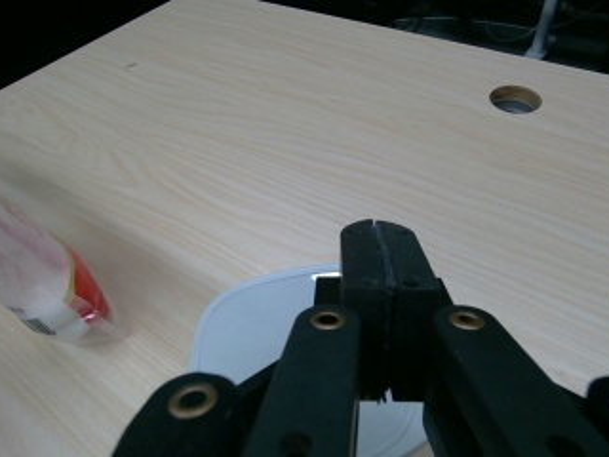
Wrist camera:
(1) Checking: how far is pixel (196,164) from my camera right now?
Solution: Approx. 394 millimetres
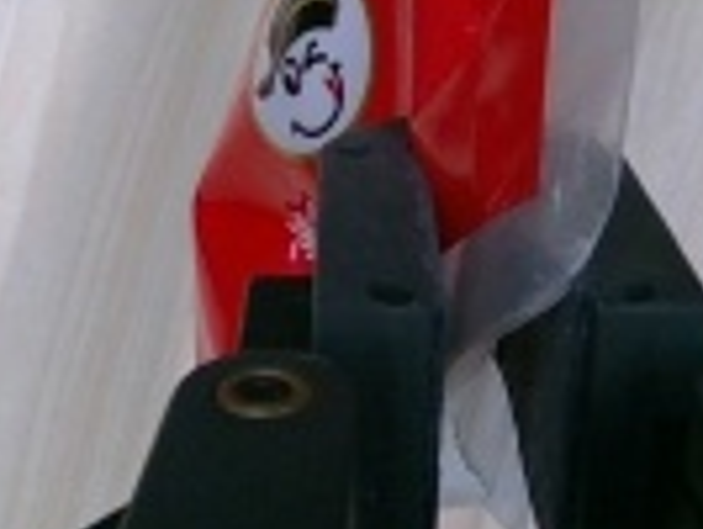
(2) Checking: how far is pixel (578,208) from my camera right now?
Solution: Approx. 93 millimetres
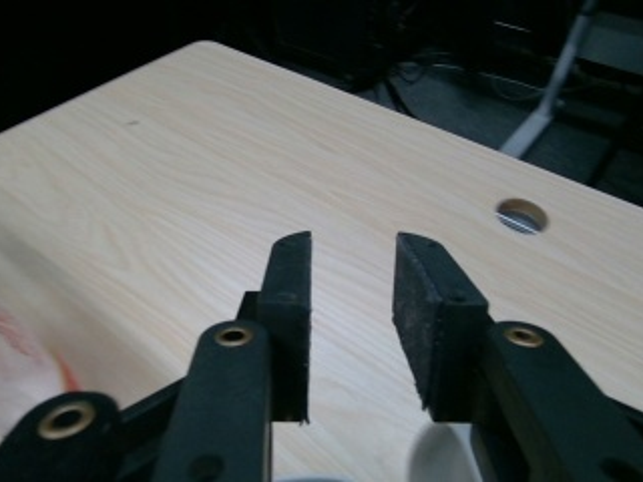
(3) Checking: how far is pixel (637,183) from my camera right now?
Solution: Approx. 1373 millimetres
